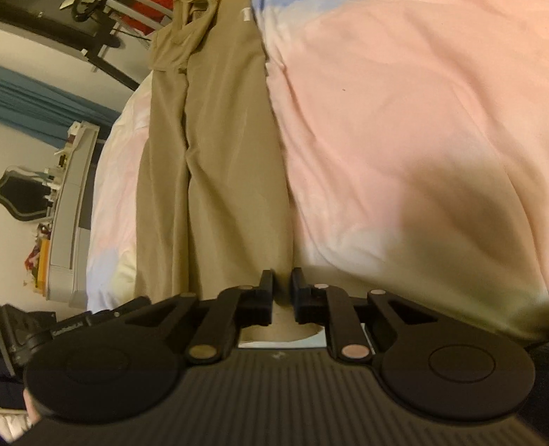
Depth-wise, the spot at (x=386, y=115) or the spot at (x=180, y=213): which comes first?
The spot at (x=386, y=115).

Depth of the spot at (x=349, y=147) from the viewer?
0.163m.

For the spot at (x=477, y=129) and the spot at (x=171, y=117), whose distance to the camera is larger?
The spot at (x=171, y=117).

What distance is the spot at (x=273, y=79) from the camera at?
0.221m.

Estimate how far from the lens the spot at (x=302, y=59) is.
0.205m.

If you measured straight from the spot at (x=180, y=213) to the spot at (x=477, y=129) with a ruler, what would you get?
0.252m.

